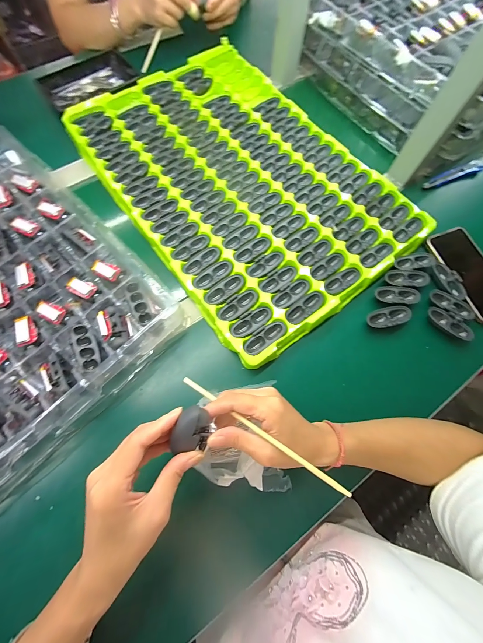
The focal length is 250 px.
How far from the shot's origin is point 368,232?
420 mm

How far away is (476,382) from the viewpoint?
1072mm

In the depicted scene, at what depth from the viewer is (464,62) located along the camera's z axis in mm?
320

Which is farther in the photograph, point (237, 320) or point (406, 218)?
point (406, 218)

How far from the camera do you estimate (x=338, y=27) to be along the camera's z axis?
44.6cm

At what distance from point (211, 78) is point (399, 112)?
1.228 feet

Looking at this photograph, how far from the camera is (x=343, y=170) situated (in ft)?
1.509

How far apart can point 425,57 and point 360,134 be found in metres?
0.141

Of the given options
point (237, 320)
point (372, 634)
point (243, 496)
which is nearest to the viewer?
point (372, 634)

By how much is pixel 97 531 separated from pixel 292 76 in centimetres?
80.2

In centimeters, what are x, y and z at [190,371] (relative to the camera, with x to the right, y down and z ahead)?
(-7.5, 7.3, 37.1)

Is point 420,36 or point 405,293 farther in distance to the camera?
point 420,36

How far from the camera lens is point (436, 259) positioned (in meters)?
0.413

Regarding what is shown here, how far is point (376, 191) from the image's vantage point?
447 mm

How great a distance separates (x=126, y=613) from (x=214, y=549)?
0.120 meters

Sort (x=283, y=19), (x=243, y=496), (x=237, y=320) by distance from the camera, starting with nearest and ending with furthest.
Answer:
(x=237, y=320) < (x=243, y=496) < (x=283, y=19)

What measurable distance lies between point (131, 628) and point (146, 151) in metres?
0.700

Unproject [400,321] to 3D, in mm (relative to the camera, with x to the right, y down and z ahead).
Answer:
(233, 0, 370)

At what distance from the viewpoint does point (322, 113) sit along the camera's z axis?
57.6 cm

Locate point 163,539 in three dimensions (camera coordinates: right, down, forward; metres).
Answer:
(-0.111, 0.310, 0.358)

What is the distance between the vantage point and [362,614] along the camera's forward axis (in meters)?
0.193

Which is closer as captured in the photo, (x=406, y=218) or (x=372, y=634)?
(x=372, y=634)

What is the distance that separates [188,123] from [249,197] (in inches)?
8.14
